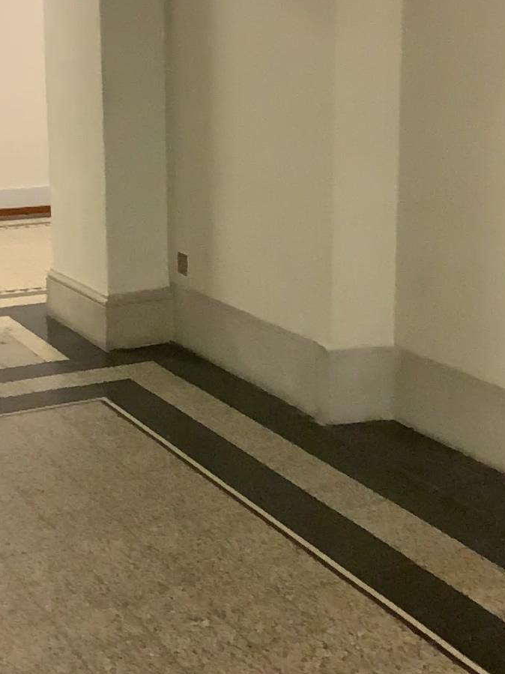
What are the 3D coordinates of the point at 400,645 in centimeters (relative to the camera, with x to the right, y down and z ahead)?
(37, 77, 306)

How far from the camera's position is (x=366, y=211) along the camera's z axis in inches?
179

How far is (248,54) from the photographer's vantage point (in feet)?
15.9

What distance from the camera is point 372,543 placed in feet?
11.9

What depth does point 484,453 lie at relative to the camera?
4.29m

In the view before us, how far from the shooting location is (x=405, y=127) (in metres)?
4.44

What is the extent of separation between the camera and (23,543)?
3590 millimetres

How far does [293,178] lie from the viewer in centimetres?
462

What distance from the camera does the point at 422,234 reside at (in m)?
4.45

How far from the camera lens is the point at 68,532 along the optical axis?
368 cm

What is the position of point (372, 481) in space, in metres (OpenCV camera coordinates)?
(0.40, 0.49, 4.08)
